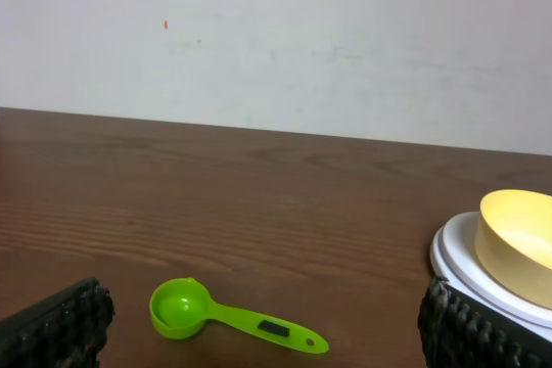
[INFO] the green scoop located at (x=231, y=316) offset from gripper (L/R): 29 mm left
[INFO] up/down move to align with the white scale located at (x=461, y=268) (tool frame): 124 mm down
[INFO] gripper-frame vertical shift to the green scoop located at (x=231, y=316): 135 mm down
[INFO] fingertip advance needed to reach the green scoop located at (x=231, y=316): 117 mm
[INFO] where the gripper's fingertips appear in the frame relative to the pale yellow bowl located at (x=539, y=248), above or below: below
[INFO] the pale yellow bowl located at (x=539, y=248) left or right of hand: right
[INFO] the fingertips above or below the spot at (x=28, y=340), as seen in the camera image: above
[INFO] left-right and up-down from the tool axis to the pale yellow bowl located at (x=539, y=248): 257 mm right, 121 mm down
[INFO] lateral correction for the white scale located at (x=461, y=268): right
